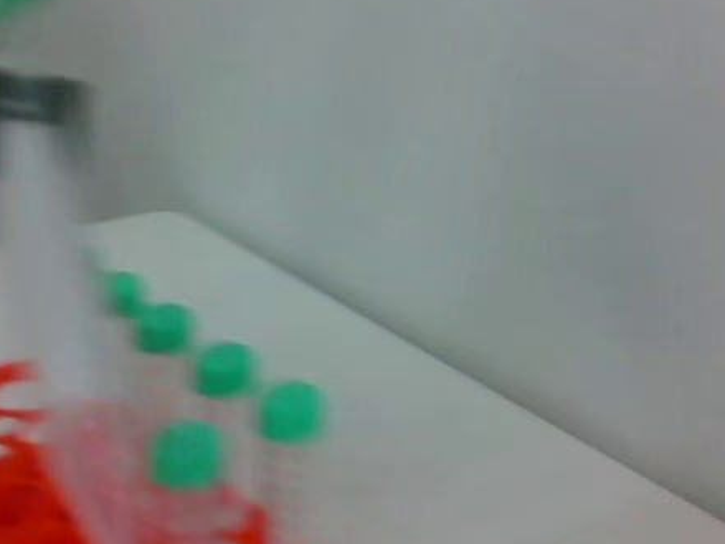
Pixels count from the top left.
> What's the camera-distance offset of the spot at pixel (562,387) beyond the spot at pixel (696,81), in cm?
9.9 centimetres
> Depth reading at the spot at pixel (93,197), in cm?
88.6 centimetres
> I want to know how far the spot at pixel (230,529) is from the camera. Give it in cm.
34.8 centimetres
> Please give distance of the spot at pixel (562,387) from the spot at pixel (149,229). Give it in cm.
35.9 centimetres
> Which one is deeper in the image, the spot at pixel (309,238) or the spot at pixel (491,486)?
The spot at pixel (309,238)
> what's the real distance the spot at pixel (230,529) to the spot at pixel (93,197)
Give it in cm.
59.2 centimetres
